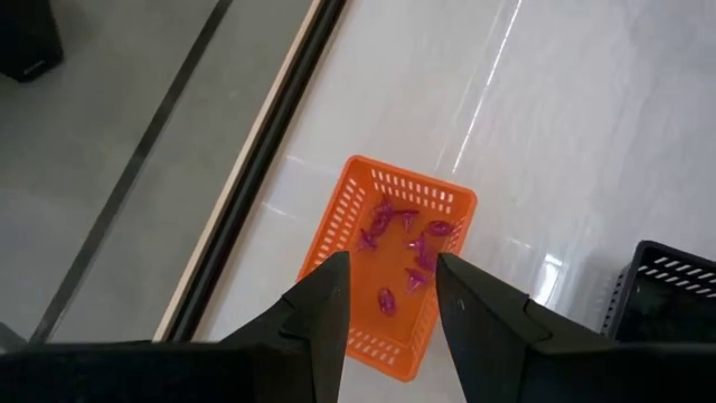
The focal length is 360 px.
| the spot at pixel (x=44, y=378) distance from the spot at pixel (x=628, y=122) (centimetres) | 41.1 |
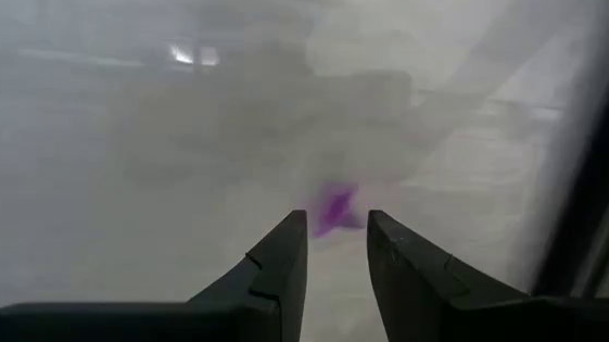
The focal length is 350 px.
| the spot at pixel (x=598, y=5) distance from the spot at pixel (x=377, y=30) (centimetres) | 8.2 |
